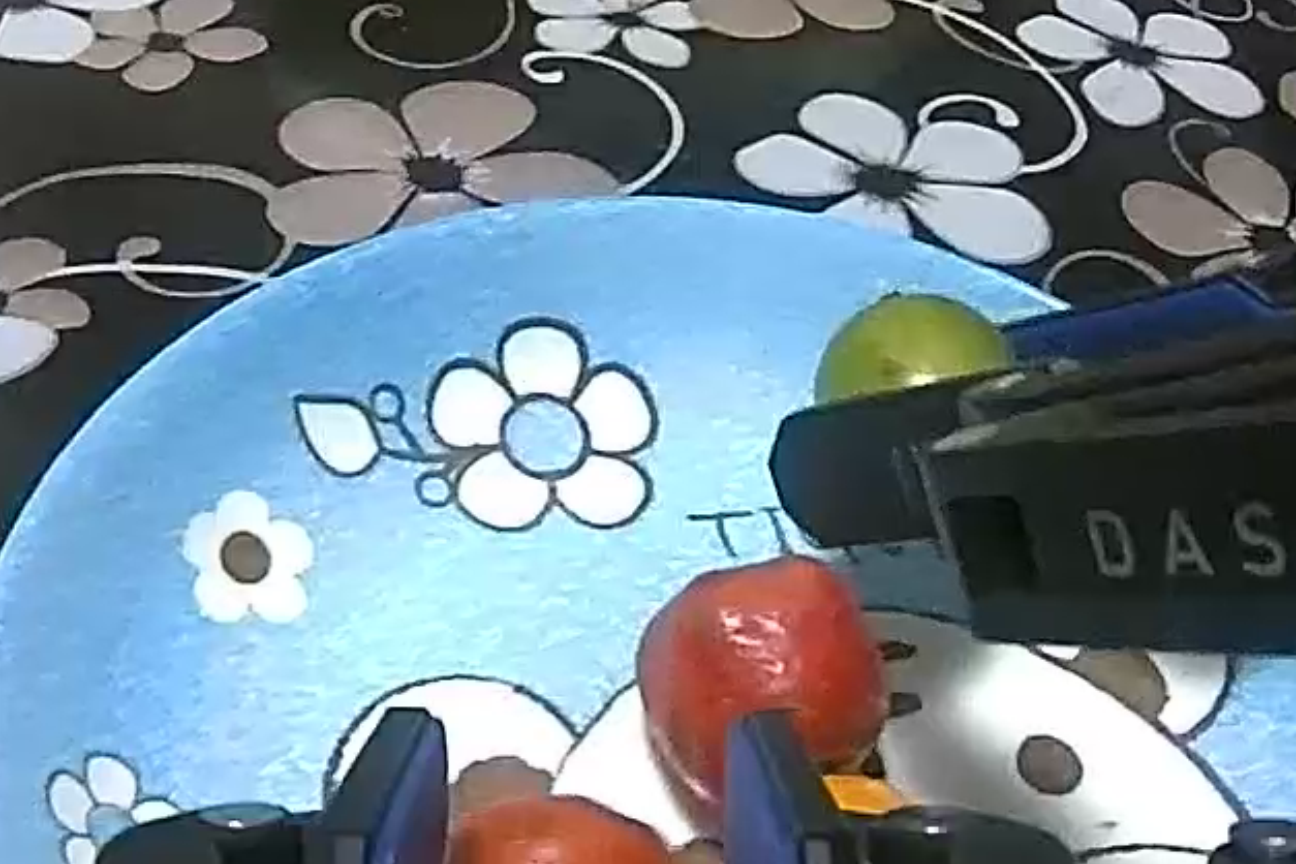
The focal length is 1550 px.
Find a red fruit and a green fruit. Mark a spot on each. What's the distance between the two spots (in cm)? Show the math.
Red fruit: pixel (780, 635), depth ≈ 20.3 cm
Green fruit: pixel (906, 335), depth ≈ 21.0 cm
Gap in the image plane ≈ 4.4 cm
Depth gap = 21.0 − 20.3 = 0.7 cm
Distance = √(gap in the image plane² + depth gap²) = √(4.4² + 0.7²) = 4.5 cm
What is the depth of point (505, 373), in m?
0.264
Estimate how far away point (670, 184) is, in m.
0.337
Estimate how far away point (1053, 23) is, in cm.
41.3
